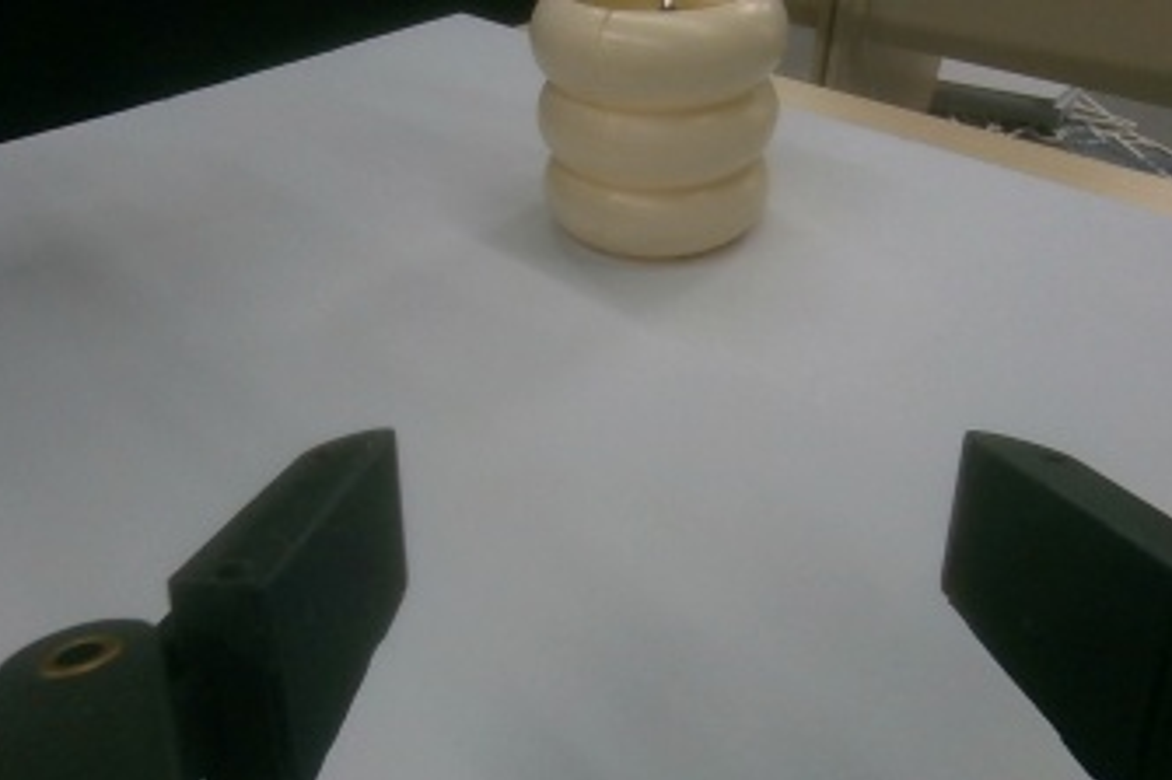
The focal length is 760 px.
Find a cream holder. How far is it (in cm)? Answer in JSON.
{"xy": [659, 110], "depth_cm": 28.6}
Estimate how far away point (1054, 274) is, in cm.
31.8
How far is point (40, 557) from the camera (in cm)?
22.3
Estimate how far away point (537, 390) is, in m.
0.273
